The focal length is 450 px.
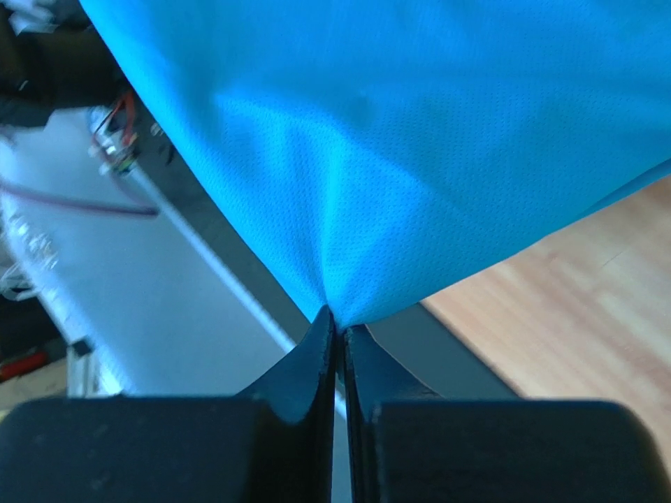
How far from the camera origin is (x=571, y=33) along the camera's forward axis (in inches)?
6.26

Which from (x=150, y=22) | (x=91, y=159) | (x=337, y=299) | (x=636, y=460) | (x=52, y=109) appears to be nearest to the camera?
(x=636, y=460)

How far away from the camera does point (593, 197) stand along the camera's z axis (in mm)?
149

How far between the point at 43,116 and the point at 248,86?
0.278 meters

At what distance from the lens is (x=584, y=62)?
156mm

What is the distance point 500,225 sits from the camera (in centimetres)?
13.9

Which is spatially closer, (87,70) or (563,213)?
(563,213)

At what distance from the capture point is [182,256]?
0.432 m

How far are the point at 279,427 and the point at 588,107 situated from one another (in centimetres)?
15.3

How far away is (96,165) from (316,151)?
439 millimetres

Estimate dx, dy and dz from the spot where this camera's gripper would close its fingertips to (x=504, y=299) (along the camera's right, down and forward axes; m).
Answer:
(0.087, 0.009, 0.086)

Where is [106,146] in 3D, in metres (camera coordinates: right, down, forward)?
(-0.225, -0.104, 0.445)

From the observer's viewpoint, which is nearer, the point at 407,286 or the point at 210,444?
the point at 210,444

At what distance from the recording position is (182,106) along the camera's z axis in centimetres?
14.7

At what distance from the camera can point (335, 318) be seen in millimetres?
123

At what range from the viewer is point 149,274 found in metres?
0.490

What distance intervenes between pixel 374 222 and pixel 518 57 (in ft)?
0.277

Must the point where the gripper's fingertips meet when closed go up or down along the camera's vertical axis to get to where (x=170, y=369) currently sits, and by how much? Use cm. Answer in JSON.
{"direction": "down", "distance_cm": 12.2}

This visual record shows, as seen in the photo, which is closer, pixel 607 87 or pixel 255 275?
pixel 607 87

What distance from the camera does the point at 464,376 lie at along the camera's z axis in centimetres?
26.5

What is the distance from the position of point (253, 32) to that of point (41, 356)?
3974 mm

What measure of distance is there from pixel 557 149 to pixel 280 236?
0.307ft

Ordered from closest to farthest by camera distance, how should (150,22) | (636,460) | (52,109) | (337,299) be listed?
(636,460)
(337,299)
(150,22)
(52,109)

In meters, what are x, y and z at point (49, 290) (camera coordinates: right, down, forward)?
(-0.472, 0.065, 0.749)

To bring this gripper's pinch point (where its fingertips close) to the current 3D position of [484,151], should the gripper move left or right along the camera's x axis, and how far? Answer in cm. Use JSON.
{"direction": "right", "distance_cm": 4.4}

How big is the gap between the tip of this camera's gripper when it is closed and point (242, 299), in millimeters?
253

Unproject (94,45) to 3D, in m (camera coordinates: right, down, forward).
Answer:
(-0.194, -0.166, 0.363)
